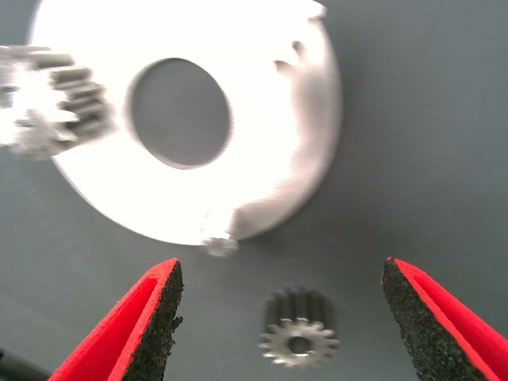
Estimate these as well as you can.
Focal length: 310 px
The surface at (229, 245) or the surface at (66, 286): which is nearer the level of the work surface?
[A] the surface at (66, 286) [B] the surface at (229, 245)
[A] the surface at (66, 286)

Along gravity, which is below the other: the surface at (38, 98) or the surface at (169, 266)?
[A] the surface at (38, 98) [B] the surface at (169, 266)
[A] the surface at (38, 98)

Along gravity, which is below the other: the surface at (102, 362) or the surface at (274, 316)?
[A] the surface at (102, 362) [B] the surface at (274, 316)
[B] the surface at (274, 316)

